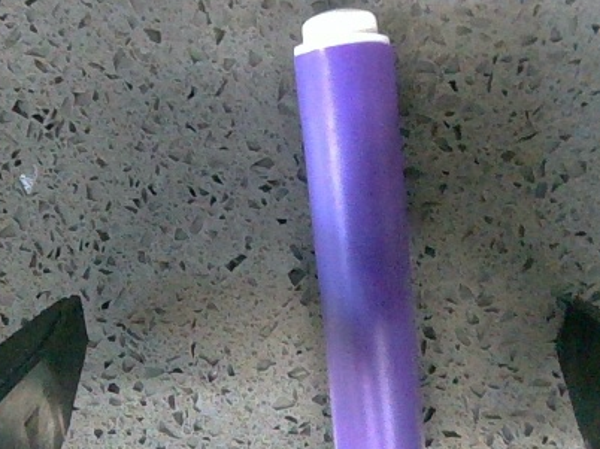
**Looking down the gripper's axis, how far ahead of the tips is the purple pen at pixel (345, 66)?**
Approximately 0.9 centimetres

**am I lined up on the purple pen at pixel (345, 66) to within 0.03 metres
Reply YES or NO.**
NO

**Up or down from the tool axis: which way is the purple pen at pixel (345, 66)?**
Up

